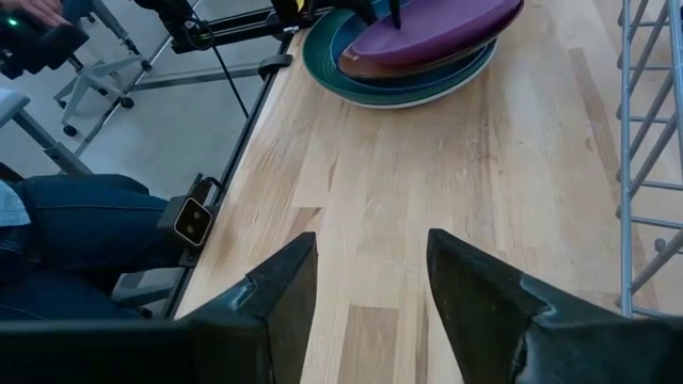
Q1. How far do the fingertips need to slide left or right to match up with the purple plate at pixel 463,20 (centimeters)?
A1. 11.4 cm right

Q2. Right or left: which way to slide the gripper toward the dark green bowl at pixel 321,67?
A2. Left

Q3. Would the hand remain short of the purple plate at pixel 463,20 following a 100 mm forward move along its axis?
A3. Yes

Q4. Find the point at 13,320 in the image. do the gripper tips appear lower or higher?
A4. Higher

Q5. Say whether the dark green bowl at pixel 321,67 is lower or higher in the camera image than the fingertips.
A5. Higher

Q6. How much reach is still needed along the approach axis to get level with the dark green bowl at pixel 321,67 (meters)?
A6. 0.390 m

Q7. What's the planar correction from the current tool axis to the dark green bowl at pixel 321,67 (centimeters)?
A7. 3.8 cm left, then 4.9 cm up

